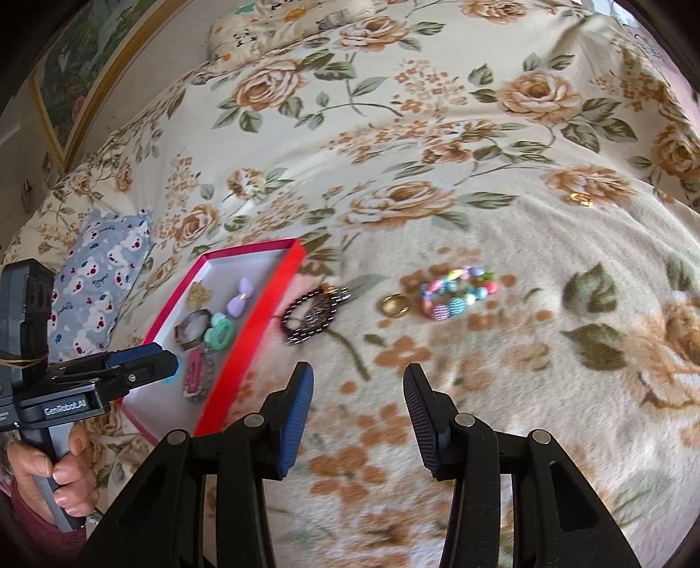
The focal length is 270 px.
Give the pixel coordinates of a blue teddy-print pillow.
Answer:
(99, 280)

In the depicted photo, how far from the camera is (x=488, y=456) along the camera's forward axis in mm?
58

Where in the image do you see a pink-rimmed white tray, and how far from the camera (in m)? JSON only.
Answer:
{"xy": [258, 302], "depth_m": 0.253}

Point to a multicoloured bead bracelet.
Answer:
(460, 293)

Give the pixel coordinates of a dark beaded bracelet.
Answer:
(313, 313)

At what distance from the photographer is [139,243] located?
605mm

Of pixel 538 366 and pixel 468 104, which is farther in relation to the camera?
pixel 468 104

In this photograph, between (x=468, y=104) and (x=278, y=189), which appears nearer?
(x=468, y=104)

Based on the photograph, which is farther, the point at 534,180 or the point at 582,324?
the point at 534,180

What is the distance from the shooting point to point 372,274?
258mm

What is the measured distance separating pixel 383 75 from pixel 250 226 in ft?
1.322

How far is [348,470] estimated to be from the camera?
0.441 ft

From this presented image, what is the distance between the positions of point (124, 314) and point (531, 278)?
2.665ft

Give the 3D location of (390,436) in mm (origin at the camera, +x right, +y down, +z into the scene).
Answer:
(21, 80, 143)

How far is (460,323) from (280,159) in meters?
0.509

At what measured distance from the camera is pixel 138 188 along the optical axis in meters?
0.581

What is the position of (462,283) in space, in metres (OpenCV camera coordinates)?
(0.085, -0.013, 0.202)

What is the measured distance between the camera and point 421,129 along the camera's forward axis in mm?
426

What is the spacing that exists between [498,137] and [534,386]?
41.7cm

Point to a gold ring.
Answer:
[395, 305]

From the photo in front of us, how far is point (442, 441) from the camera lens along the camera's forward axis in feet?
0.230

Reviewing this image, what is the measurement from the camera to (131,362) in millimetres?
145
